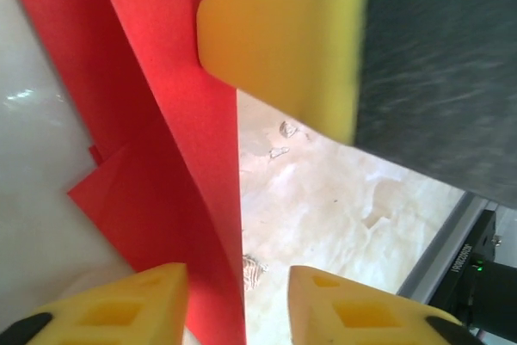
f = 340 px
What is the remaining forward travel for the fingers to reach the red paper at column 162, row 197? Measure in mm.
About 9 mm
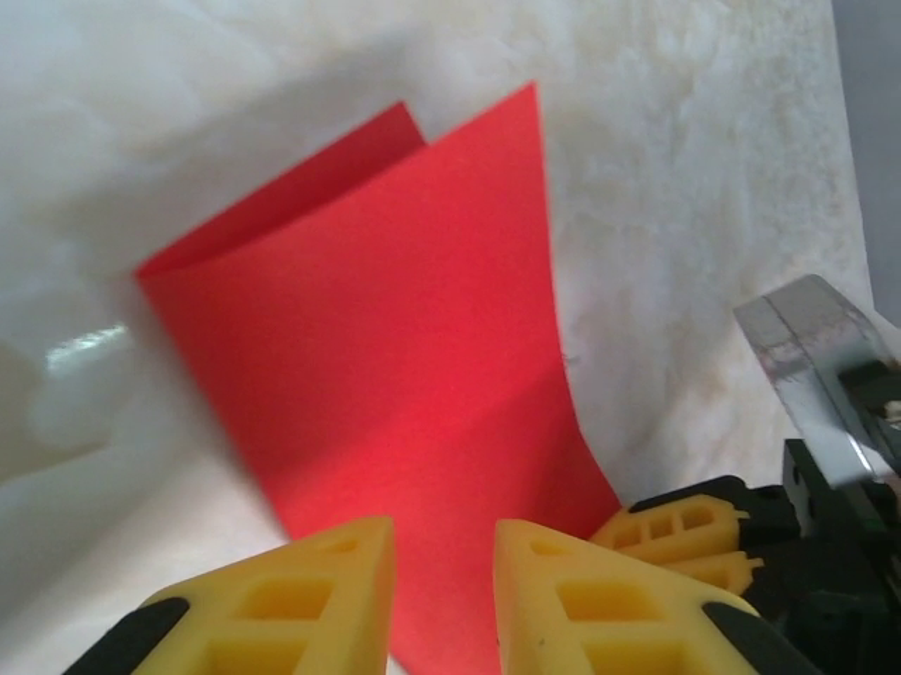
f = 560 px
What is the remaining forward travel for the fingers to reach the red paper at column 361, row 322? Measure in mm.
About 53 mm
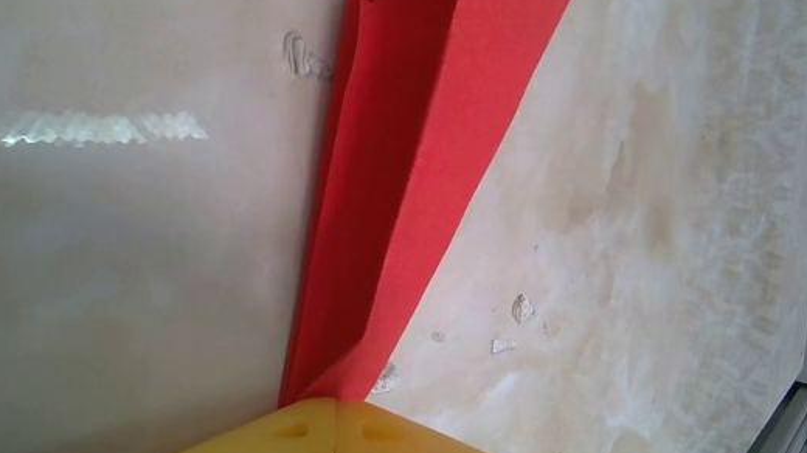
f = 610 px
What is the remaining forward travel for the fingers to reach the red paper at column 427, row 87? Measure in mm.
About 13 mm
